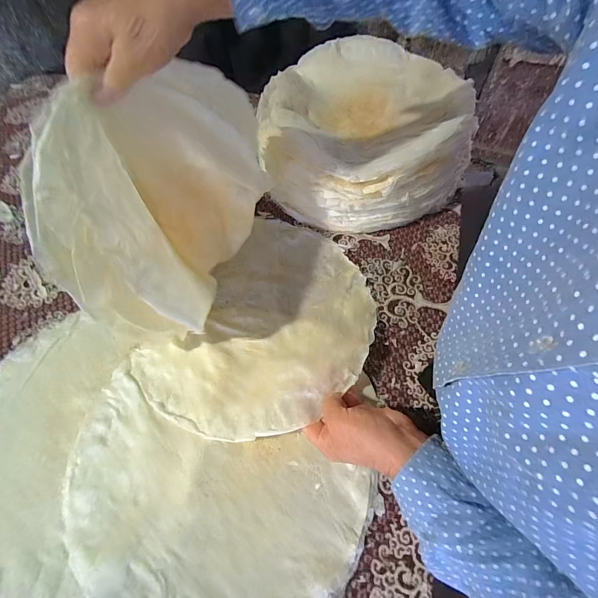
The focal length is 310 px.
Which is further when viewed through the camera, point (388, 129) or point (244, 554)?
point (388, 129)

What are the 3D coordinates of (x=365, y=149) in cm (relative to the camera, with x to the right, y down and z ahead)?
(10.4, -23.3, 48.4)

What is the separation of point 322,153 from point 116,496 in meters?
0.506

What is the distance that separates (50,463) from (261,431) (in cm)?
25.1

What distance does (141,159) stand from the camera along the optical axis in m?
0.320

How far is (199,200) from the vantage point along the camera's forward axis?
382mm

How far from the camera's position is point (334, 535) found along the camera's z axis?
1.034 ft

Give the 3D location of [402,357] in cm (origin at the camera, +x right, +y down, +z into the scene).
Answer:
(13.6, 7.6, 40.7)

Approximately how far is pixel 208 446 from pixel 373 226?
391 mm

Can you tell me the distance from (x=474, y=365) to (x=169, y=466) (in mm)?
332

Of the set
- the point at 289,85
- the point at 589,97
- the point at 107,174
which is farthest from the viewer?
the point at 289,85

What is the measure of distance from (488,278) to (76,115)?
36.5 cm

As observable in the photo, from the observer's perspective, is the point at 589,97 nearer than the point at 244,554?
Yes

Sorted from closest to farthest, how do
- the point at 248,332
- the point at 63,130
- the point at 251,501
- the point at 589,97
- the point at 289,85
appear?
the point at 589,97 < the point at 63,130 < the point at 251,501 < the point at 248,332 < the point at 289,85

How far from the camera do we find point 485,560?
0.749 ft

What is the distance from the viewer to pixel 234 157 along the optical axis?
1.239ft

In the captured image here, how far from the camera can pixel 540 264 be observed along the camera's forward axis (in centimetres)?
19.0

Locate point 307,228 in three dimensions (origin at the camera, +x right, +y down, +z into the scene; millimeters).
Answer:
(15, -119, 525)

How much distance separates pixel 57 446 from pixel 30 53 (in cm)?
105.7

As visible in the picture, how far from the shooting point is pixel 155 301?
30.4cm

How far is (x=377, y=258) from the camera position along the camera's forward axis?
19.29 inches

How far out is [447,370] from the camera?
0.825ft
